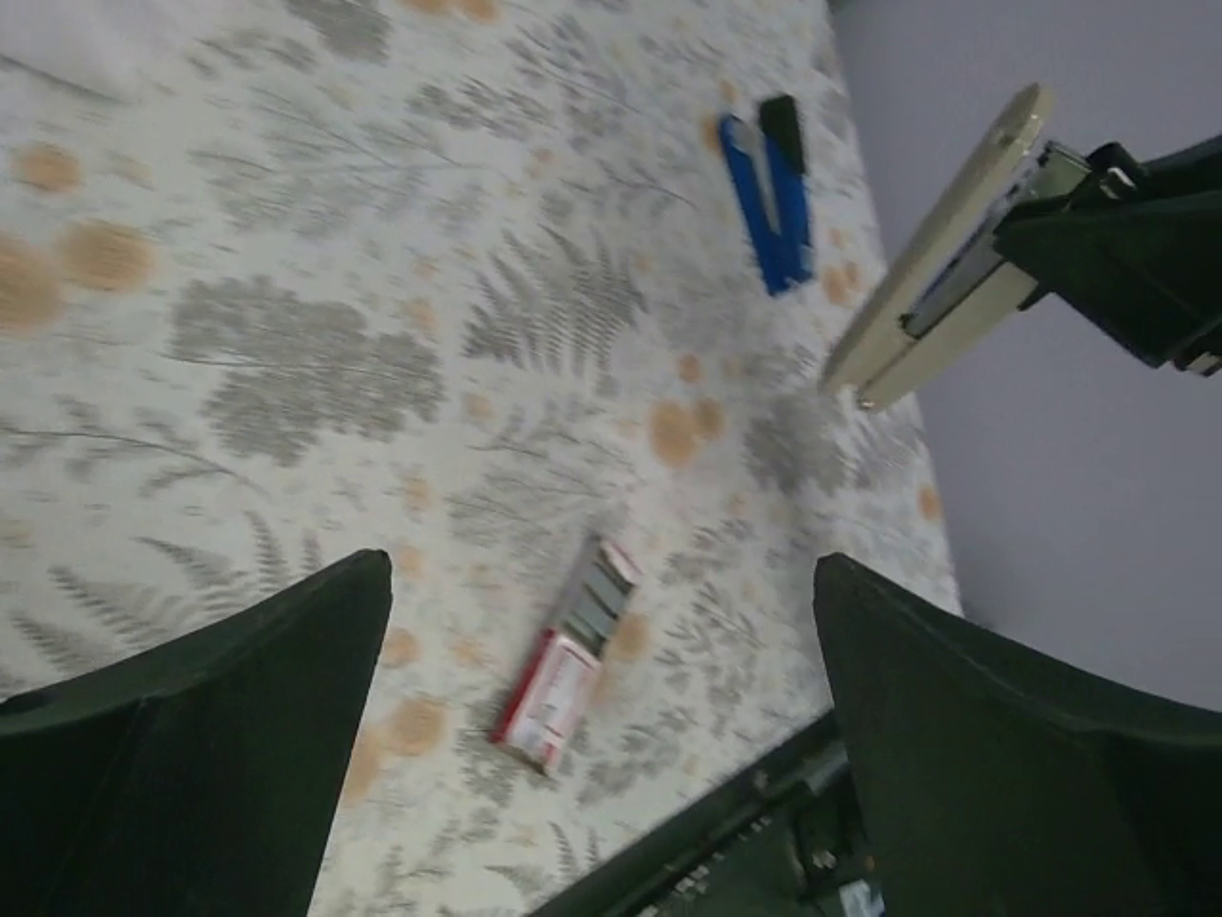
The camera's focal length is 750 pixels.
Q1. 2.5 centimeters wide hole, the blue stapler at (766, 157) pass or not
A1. no

